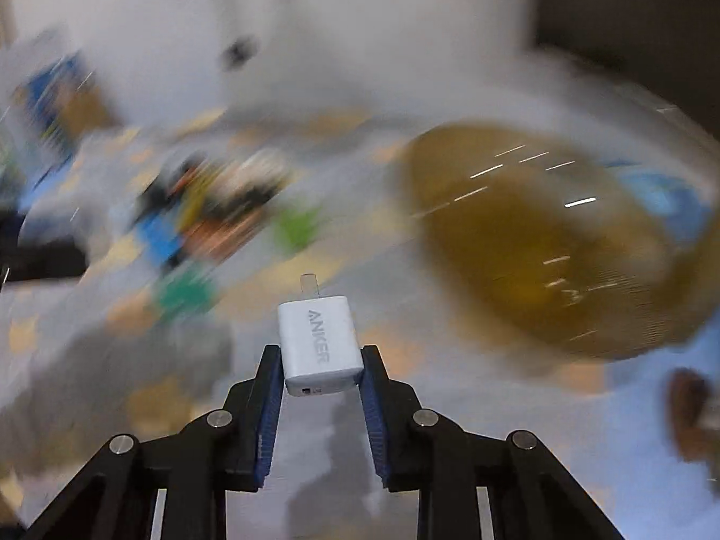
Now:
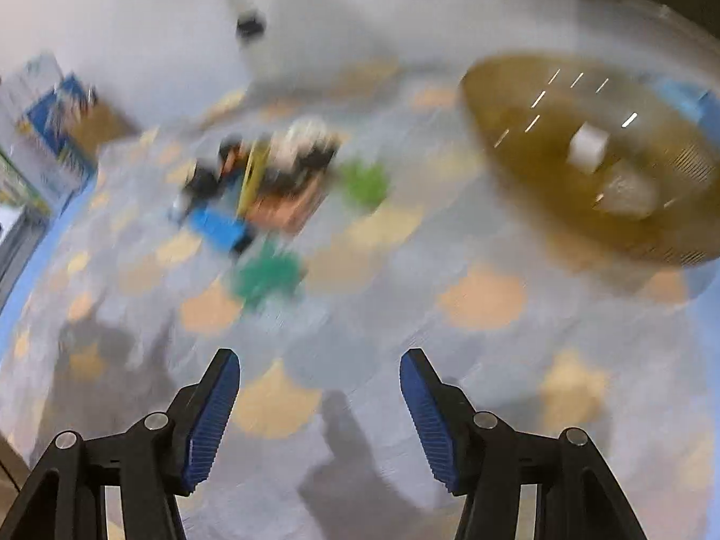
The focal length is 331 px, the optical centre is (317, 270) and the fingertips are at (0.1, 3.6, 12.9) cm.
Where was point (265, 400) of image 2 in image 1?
[157, 405]
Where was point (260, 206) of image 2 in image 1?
[198, 228]
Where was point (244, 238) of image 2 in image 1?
[176, 256]
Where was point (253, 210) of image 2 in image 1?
[192, 230]
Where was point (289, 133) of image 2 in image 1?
[244, 164]
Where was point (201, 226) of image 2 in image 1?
[145, 235]
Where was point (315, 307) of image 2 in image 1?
[220, 333]
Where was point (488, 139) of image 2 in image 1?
[424, 203]
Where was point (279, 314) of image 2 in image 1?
[187, 333]
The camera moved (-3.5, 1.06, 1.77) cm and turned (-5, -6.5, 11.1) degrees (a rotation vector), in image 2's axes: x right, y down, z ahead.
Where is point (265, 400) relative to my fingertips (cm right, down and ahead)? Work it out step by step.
Match in image 1: (157, 405)
Lens distortion: too large to triangulate
Depth by eye ≈ 19.1 cm
Right of the camera ≈ -3.2 cm
Down from the camera ≈ 8.0 cm
Offset = (right, down, depth) − fingertips = (-3.2, 8.0, 19.1) − (0.1, 3.6, 12.9) = (-3.3, 4.4, 6.2) cm
Would the fingertips close on that exact spot? no
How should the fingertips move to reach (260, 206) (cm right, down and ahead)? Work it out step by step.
Match in image 1: (198, 228)
Lens distortion: too large to triangulate
Depth by eye ≈ 26.6 cm
Right of the camera ≈ -4.7 cm
Down from the camera ≈ -5.3 cm
Offset = (right, down, depth) − fingertips = (-4.7, -5.3, 26.6) − (0.1, 3.6, 12.9) = (-4.8, -8.9, 13.7) cm
Would the fingertips close on that exact spot? no
